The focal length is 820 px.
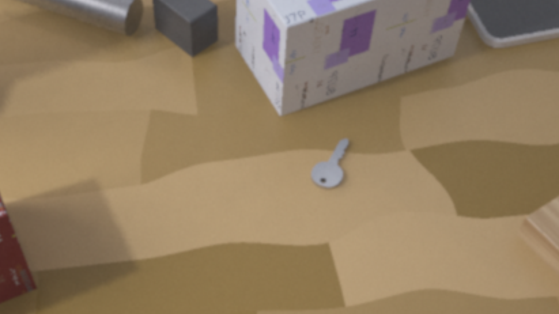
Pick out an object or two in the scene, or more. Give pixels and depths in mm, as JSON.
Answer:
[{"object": "key", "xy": [329, 169], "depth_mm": 496}]

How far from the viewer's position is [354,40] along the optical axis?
1.638 ft

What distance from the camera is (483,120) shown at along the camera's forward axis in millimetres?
529

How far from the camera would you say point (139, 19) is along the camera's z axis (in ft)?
1.852

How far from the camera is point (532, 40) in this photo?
569 millimetres

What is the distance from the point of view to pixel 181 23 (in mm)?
535

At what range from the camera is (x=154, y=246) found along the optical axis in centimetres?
46.1
